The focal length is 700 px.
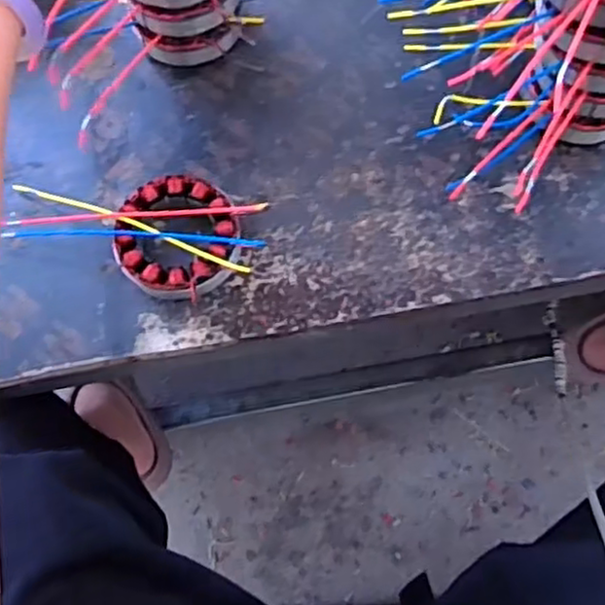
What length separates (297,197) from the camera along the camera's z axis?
1.708 feet

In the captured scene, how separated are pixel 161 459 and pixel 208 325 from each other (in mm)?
399

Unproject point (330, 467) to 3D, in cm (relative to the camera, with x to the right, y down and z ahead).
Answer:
(4.1, 24.1, 101.9)

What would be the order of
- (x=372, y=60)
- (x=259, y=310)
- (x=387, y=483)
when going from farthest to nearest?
(x=387, y=483) → (x=372, y=60) → (x=259, y=310)

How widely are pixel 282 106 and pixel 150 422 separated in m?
0.447

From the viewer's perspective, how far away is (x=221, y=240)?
485 millimetres

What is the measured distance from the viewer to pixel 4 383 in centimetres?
49.1

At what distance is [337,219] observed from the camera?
1.694 ft

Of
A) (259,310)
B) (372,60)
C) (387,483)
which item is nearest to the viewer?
(259,310)

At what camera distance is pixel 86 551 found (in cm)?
47.0

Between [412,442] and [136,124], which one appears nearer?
[136,124]

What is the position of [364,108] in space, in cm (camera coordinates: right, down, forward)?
(4.8, -15.1, 54.4)

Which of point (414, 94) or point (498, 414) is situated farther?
point (498, 414)

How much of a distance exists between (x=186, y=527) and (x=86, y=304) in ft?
1.962

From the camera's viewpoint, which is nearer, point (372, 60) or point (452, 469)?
point (372, 60)

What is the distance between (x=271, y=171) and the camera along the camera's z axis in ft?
1.728

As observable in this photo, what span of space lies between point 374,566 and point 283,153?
64.8cm

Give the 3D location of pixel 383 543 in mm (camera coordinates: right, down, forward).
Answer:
(113, 335, 968)

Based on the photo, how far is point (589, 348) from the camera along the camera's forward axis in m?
0.822

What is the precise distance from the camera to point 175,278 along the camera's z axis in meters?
0.480

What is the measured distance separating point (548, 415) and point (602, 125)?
0.594 metres

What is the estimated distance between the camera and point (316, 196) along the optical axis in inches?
20.51

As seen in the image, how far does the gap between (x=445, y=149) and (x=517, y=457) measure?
2.004 feet
